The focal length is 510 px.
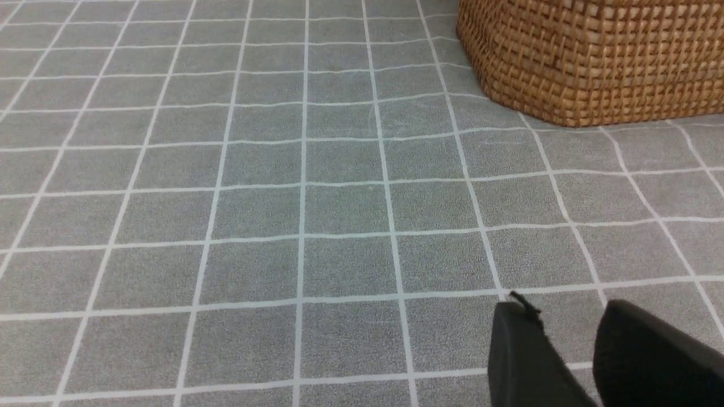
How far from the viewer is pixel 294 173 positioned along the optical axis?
29.3cm

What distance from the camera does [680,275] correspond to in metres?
0.250

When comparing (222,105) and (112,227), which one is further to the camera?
(222,105)

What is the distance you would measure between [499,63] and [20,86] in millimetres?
320

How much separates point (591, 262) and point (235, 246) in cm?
17.7

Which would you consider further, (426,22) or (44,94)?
(426,22)

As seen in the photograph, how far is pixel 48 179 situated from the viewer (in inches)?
11.20

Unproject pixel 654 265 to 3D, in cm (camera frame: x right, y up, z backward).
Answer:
(14.3, -2.8, -25.3)

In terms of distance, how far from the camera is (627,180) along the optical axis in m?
0.297

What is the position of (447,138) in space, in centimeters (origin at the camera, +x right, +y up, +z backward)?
(5.2, 4.4, -31.9)

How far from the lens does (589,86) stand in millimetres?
307

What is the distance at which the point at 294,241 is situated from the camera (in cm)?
25.8

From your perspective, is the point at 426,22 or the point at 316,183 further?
the point at 426,22

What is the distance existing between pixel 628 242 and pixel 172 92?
0.294 metres

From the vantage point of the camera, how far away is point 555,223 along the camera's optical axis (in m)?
0.271

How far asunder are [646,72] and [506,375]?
285 mm

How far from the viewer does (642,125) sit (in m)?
0.333

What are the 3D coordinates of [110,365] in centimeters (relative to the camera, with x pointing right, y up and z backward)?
(-10.3, -6.3, -20.9)

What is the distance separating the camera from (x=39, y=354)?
0.693 ft

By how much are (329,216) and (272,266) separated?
0.042 metres

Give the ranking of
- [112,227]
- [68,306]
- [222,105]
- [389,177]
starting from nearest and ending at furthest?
[68,306] → [112,227] → [389,177] → [222,105]

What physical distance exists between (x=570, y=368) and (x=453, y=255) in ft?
0.236

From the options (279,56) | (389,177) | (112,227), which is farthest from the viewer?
(279,56)
